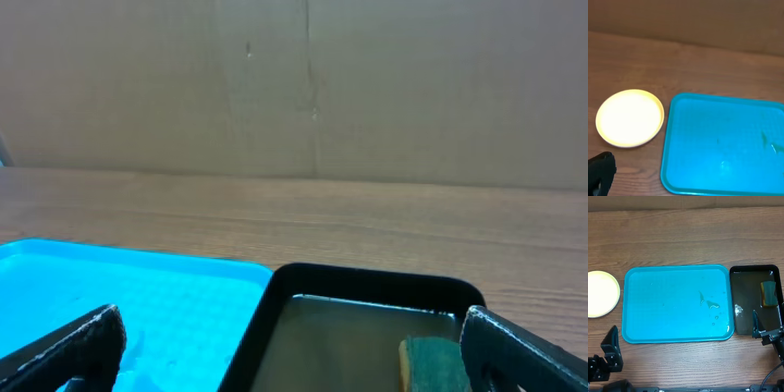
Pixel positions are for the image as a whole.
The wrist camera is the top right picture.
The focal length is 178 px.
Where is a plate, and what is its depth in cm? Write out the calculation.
Pixel: (630, 117)
Opposite edges: (595, 118), (663, 118)
Span in pixels = 663 - 595 = 68 px
Physical span ≈ 18.3 cm
Depth = focal length * physical span / span in pixels = 178 * 18.3 / 68 = 47.9 cm
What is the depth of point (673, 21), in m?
0.695
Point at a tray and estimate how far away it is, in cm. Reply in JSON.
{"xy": [727, 135], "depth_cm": 53.1}
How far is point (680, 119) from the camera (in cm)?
54.4
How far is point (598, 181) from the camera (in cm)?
8.1
